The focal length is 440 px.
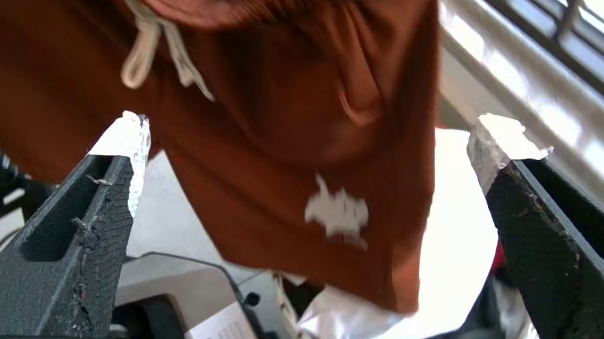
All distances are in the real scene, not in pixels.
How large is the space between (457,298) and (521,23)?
1.640 ft

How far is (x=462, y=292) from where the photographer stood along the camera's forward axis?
0.577 meters

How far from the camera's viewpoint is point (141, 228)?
3.331ft

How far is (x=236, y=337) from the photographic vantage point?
69.1 centimetres

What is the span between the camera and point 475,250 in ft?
1.896

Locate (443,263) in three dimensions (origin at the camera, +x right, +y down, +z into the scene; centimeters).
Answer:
(17.9, 11.9, 58.4)

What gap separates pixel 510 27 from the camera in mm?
813

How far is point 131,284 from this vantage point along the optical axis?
2.508 ft

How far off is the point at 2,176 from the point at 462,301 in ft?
2.082

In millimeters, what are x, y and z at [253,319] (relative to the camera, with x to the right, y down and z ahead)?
(-76, 232, 701)

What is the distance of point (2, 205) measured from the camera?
611 millimetres

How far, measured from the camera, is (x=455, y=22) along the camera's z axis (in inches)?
33.58

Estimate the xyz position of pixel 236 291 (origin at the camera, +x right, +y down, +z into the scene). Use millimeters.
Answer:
(-107, 197, 726)

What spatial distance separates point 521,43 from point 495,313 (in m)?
0.475

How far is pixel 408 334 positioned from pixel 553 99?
1.491ft

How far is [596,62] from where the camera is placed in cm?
70.1
